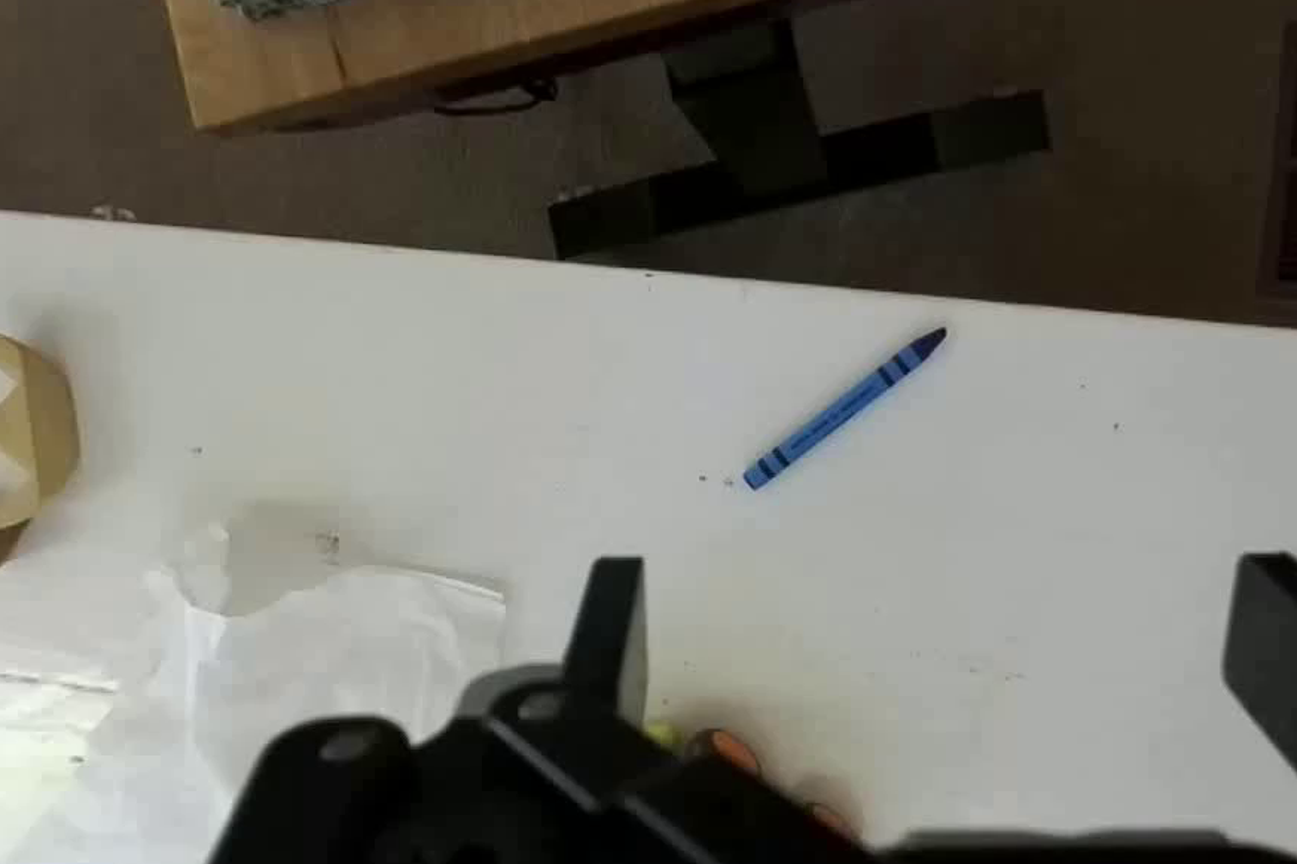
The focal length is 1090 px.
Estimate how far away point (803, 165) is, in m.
1.104
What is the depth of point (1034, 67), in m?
1.290
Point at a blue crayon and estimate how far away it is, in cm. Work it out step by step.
Pixel: (900, 366)
Opposite edges: (746, 484), (944, 331)
Size in pixels = sqrt((944 - 746)**2 + (484 - 331)**2) = 250 px
Physical size ~ 8.6 cm
Distance from the camera = focal length * physical size / size in pixels = 1090 * 8.6 / 250 = 37.5 cm
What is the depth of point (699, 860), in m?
0.085
